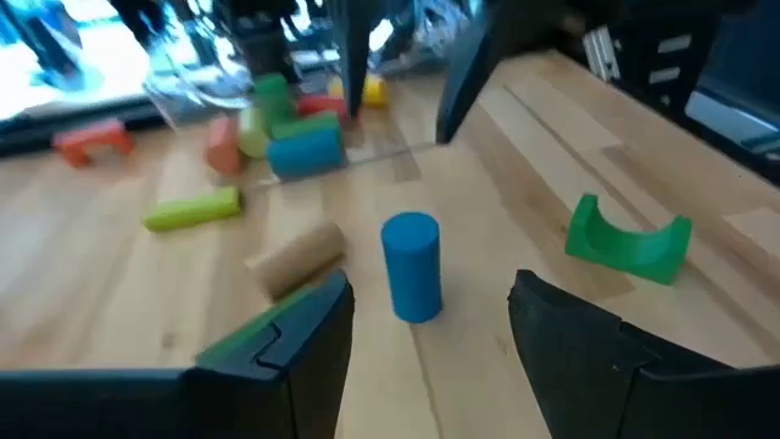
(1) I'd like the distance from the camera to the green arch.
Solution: 24.2 centimeters
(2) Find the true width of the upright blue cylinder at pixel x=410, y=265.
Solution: 2.7 centimeters
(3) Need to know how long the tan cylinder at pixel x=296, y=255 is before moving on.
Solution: 6.2 centimeters
